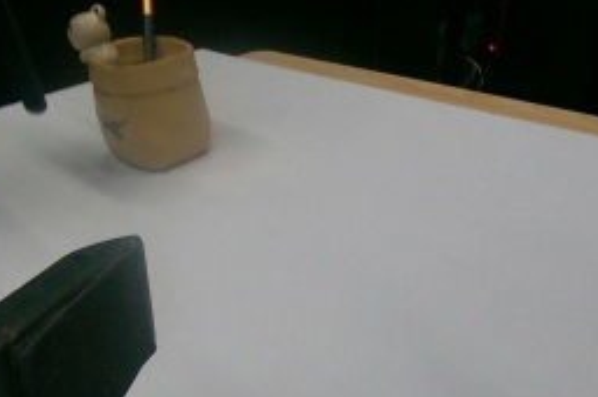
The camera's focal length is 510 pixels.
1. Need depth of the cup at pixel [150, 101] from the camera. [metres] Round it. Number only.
0.34
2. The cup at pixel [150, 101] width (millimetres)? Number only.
73
